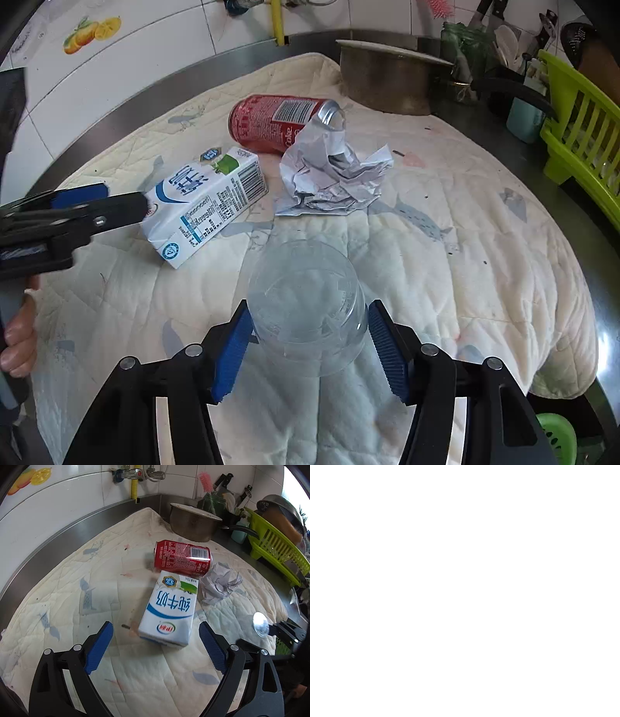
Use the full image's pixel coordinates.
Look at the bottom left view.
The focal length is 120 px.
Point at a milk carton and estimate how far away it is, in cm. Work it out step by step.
Pixel: (170, 608)
Opposite edges: (148, 602), (193, 615)
Span in the image = √((193 - 148)² + (615 - 602)²) = 47 px
Real span ≈ 6.2 cm
Depth = focal length · real span / span in the image = 120 · 6.2 / 47 = 15.8 cm
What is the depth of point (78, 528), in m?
0.185
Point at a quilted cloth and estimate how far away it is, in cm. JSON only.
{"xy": [77, 585], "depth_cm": 21.6}
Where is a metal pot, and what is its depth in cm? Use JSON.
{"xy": [194, 521], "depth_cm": 29.7}
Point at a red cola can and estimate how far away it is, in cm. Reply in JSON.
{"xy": [182, 558], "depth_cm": 20.2}
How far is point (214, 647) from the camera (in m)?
0.076
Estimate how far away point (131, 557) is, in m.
0.277
